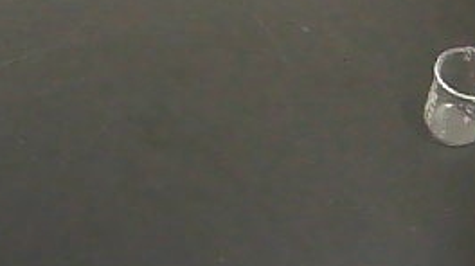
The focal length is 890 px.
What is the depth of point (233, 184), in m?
0.63
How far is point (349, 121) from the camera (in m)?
0.66
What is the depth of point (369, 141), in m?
0.65
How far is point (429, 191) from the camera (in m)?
0.61
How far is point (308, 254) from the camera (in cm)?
58.7
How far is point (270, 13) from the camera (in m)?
0.74
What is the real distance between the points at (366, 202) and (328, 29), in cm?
16.7
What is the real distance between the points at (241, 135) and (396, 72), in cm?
13.4
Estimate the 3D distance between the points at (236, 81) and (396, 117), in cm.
12.6
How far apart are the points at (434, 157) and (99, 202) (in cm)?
24.0
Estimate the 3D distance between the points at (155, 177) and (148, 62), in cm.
11.7
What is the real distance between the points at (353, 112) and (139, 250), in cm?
19.5
